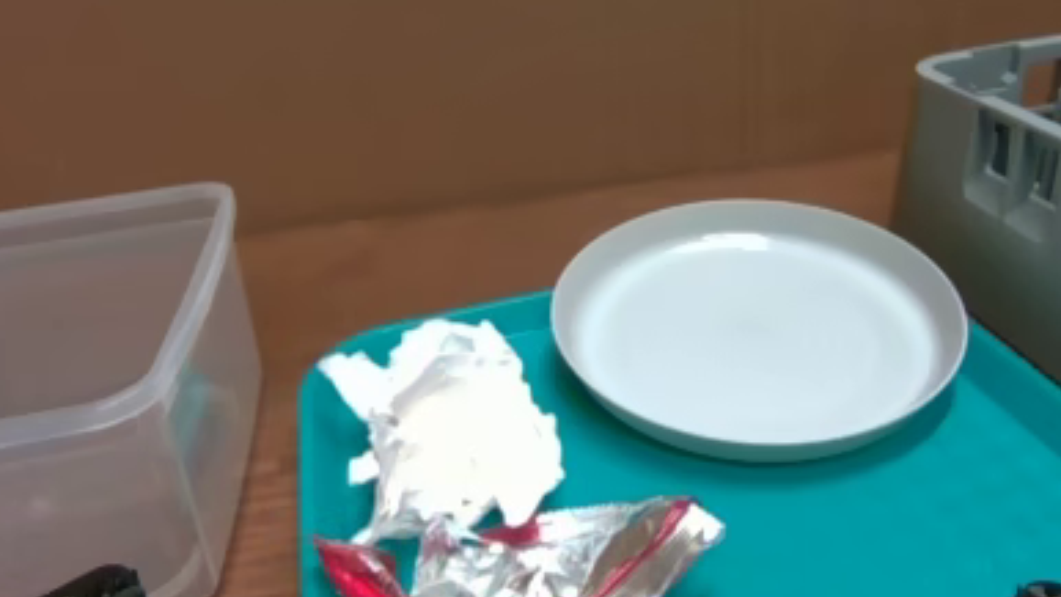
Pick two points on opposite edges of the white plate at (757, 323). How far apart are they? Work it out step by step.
Real size ~ 18.7 cm
Opposite edges: (556, 331), (966, 331)
Apparent size = 966 - 556 = 410 px
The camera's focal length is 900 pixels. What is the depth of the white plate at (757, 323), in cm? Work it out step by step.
Distance = focal length * real size / apparent size = 900 * 18.7 / 410 = 41.0 cm
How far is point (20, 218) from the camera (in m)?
0.40
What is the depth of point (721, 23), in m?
0.59
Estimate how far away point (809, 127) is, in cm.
62.9
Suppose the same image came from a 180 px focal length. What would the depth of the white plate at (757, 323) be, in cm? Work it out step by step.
Distance = focal length * real size / apparent size = 180 * 18.7 / 410 = 8.2 cm
